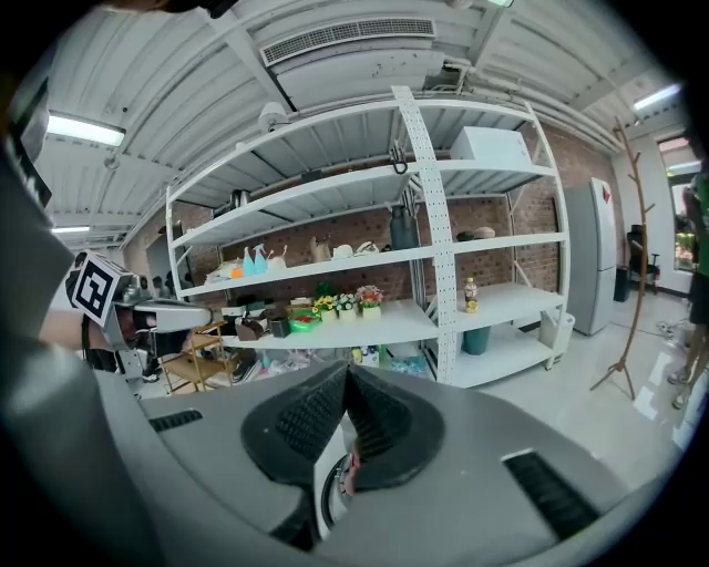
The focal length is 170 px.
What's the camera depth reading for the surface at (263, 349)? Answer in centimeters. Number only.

139.0

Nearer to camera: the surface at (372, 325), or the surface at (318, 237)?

surface at (372, 325)

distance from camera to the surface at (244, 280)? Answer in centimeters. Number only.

92.8

